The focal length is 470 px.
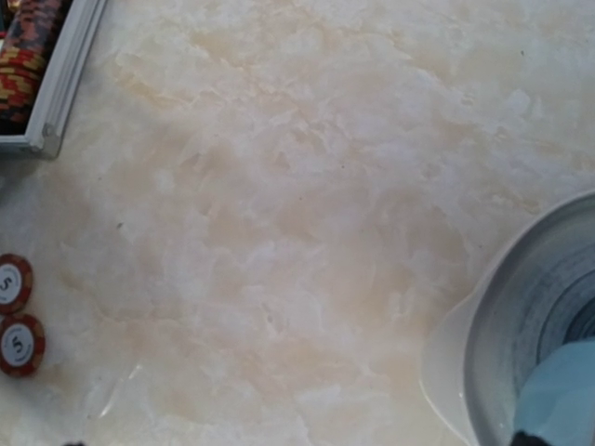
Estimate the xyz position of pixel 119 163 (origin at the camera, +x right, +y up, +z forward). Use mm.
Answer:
(-110, 38, 290)

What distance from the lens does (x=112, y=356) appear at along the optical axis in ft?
0.84

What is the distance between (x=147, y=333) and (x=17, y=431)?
0.11 metres

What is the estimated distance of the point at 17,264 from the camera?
280 mm

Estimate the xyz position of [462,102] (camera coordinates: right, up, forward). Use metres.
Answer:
(0.100, 0.071, 0.267)

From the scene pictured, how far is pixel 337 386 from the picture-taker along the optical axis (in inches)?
9.31

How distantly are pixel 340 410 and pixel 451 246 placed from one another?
0.10 metres

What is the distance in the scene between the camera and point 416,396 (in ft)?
0.75

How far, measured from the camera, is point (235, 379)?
0.803 feet

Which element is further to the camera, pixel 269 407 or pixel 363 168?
pixel 363 168

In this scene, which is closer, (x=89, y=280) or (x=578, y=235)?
(x=578, y=235)

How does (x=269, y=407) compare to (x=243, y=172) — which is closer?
(x=269, y=407)

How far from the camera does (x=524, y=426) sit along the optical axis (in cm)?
17.1

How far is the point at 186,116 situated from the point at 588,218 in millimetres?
239

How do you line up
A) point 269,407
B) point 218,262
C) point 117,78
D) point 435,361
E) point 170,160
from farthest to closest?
point 117,78 > point 170,160 > point 218,262 > point 269,407 > point 435,361

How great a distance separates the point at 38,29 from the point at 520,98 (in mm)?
314

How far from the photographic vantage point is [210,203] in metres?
0.27

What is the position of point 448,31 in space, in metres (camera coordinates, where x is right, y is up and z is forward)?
(0.099, 0.122, 0.281)

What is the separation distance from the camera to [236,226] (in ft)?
0.88

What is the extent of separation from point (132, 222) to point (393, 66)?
7.28 inches

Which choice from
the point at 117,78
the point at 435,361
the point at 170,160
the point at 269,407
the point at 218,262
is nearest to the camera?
the point at 435,361

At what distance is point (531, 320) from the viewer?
220 millimetres

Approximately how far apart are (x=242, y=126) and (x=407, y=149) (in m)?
0.10
